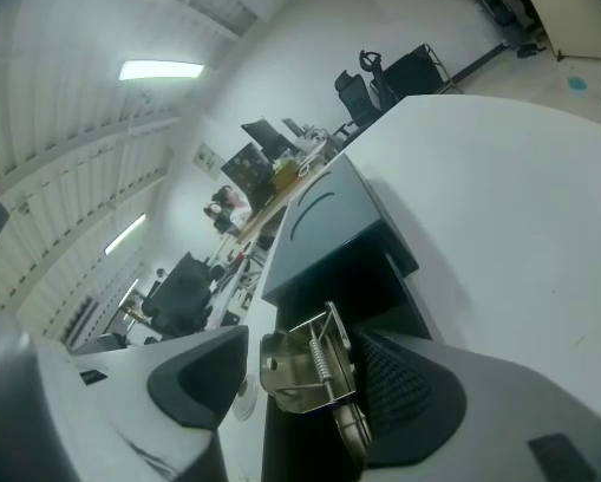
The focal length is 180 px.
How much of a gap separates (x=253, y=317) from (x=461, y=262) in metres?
0.368

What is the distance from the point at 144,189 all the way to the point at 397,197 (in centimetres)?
477.7

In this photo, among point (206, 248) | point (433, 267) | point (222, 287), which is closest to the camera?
point (433, 267)

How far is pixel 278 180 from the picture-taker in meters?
1.256

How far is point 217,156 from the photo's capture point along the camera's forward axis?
3.178m

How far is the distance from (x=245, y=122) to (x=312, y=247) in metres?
3.578

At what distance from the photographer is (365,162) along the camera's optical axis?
414 millimetres

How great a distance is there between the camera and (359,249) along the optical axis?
13.9cm

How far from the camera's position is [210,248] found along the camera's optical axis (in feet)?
14.840

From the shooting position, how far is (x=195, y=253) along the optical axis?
4709 mm

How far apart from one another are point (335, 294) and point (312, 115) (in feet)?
11.080

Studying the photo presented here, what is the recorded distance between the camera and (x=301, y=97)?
2.560 m

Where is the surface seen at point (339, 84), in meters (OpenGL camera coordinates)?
(0.553, 2.261, -2.074)

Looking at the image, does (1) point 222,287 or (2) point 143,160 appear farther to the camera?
(2) point 143,160

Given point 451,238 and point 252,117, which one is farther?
point 252,117

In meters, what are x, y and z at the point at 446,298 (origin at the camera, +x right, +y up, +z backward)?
(0.113, -0.044, -0.112)

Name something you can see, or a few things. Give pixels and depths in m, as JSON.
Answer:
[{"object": "container", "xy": [328, 215], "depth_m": 0.202}]

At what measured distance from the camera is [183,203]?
3.819m
